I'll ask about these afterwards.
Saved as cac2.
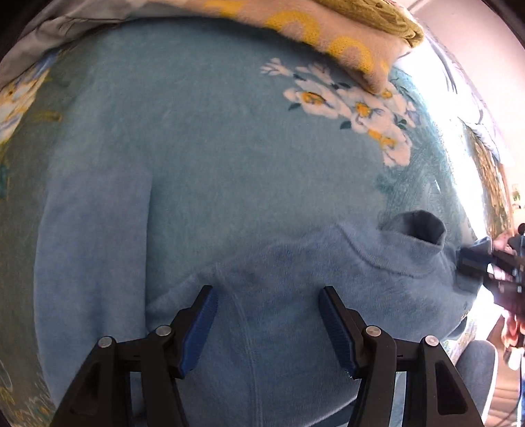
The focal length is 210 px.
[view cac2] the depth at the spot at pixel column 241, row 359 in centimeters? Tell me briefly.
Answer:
Roughly 9.6 cm from the viewpoint.
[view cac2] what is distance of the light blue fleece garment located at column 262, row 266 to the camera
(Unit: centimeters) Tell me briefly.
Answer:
I'd estimate 11.7 cm.
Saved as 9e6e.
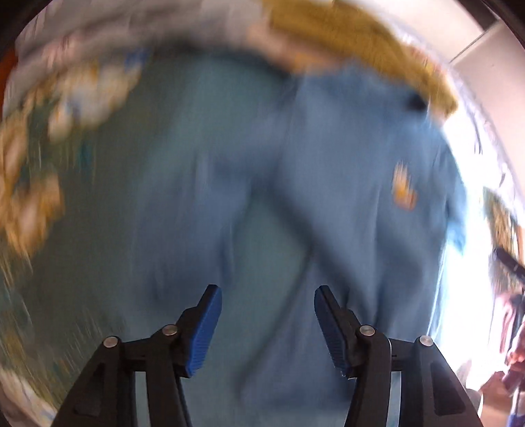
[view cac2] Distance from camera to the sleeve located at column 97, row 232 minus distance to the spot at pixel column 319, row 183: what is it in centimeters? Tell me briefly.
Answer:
My estimate is -5.7 cm.
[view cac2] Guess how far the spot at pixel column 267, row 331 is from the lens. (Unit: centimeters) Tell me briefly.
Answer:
Around 10.4 cm.
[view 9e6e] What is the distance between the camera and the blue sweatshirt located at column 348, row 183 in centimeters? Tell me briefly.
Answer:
Approximately 20.5 cm.
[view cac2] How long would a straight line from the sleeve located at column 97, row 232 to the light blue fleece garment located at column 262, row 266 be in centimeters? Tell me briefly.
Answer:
~10.2 cm
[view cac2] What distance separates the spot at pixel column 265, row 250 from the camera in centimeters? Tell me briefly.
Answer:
Roughly 12.1 cm from the viewpoint.
